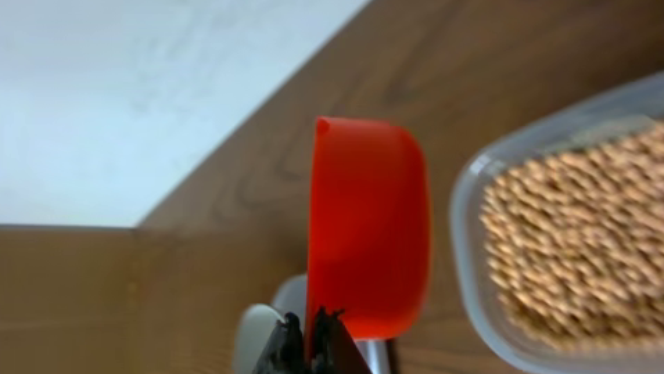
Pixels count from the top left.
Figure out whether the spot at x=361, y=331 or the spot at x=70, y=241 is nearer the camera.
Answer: spot at x=361, y=331
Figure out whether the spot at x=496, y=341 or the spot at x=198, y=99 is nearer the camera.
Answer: spot at x=496, y=341
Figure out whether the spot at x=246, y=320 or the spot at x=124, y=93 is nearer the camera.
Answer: spot at x=246, y=320
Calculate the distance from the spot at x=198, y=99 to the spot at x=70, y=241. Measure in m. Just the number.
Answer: 0.671
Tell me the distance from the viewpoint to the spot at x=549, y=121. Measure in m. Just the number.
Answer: 0.218
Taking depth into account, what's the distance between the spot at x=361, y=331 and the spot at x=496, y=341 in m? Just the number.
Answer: 0.148
